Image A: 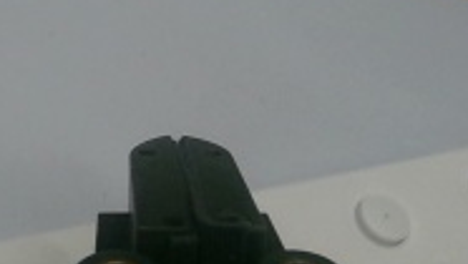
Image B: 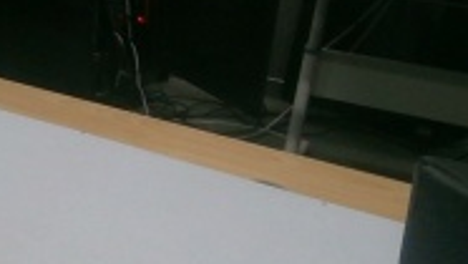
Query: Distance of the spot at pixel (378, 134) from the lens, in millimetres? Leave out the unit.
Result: 2196
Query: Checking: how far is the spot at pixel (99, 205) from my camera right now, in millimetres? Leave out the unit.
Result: 359
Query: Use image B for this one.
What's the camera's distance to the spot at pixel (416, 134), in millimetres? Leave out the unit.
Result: 2241
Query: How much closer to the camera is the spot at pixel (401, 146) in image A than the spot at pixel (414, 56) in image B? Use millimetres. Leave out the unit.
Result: 1853
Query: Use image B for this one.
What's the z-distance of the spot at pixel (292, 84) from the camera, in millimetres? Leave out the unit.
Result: 2261
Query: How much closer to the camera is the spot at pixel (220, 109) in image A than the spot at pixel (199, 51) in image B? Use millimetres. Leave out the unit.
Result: 2011
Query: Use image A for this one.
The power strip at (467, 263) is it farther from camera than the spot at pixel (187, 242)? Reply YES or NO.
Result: YES.
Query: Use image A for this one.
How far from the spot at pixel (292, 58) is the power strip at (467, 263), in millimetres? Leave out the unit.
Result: 110
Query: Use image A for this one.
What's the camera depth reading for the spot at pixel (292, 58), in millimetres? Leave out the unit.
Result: 242
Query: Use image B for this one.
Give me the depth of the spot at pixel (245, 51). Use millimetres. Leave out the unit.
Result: 2153
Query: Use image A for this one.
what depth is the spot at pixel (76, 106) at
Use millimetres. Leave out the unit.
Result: 189
